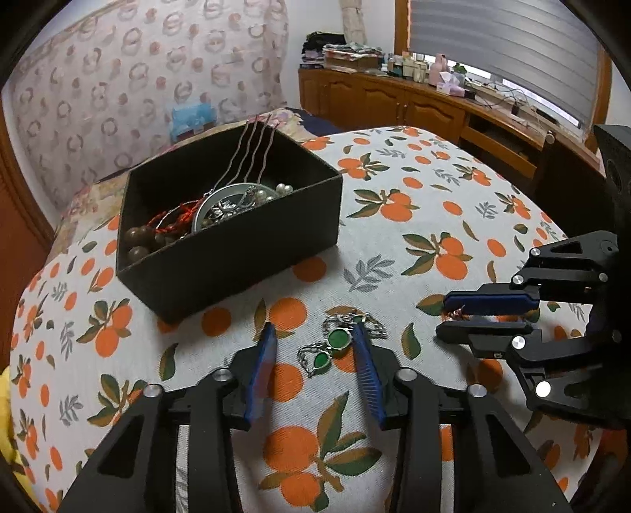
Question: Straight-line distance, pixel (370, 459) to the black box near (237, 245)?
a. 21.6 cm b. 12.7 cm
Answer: b. 12.7 cm

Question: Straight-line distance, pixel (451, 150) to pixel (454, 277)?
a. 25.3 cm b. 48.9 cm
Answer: a. 25.3 cm

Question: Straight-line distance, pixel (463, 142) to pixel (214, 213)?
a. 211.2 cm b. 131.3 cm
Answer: b. 131.3 cm

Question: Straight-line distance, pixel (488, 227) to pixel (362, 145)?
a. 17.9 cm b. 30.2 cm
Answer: a. 17.9 cm

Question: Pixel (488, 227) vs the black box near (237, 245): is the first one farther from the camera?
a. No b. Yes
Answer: b. Yes

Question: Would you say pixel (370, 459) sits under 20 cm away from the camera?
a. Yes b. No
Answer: a. Yes

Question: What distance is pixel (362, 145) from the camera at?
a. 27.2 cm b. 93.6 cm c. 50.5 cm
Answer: a. 27.2 cm

